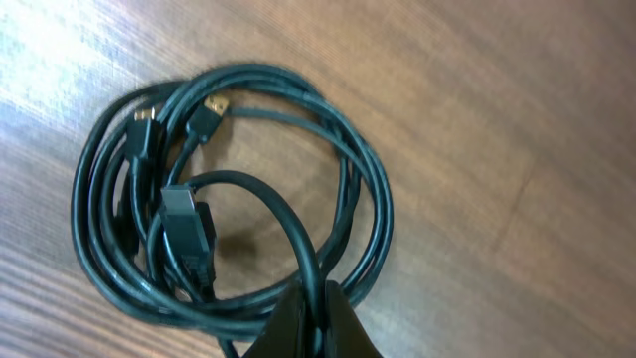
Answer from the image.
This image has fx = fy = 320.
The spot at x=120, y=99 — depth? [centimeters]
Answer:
The camera is 17.7 centimeters from the spot at x=120, y=99.
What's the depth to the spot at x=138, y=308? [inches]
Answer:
Close to 5.8 inches.
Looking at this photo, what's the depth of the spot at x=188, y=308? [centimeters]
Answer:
Roughly 14.3 centimeters from the viewpoint.
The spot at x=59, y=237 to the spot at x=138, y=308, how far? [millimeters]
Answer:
~64 millimeters
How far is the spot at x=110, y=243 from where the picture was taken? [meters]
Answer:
0.148 meters from the camera.
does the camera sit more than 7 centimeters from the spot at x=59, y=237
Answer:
Yes.
